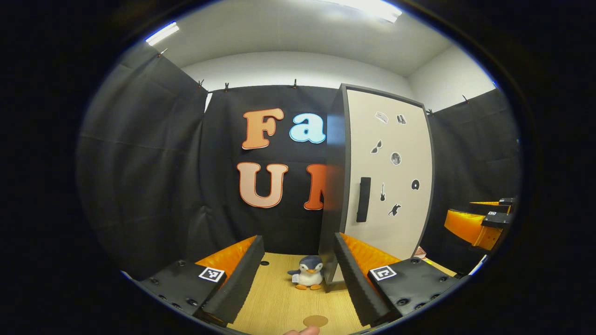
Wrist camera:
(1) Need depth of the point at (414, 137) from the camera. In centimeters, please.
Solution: 42.0 cm
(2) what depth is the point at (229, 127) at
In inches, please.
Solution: 37.9 in
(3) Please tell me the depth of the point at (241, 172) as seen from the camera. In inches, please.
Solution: 36.4 in
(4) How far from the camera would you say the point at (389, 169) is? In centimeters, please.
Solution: 42.1 cm
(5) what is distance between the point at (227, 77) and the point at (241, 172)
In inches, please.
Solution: 43.8 in
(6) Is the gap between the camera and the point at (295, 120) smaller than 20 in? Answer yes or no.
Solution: No
